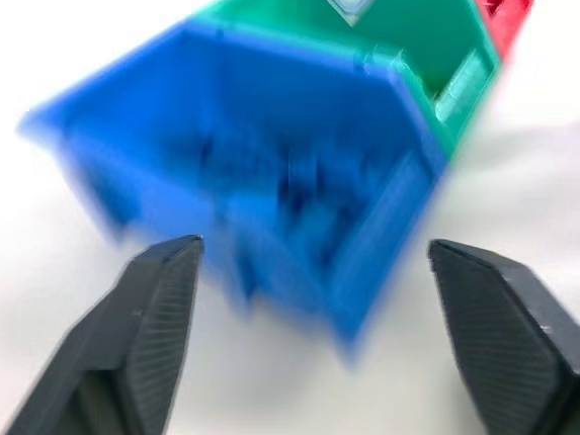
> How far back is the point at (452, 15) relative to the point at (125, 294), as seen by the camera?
202mm
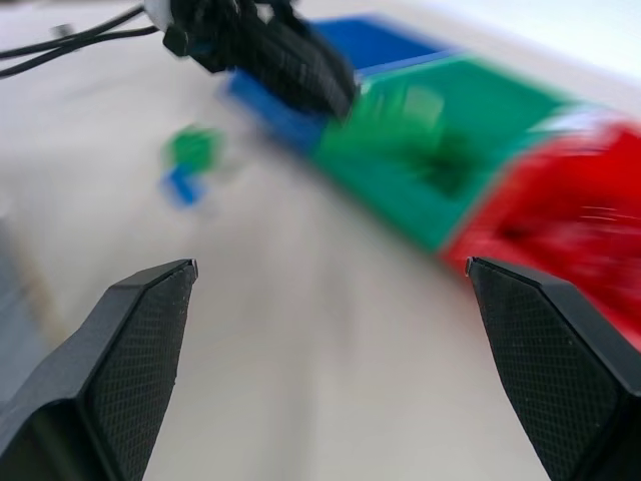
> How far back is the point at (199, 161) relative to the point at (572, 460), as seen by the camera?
234mm
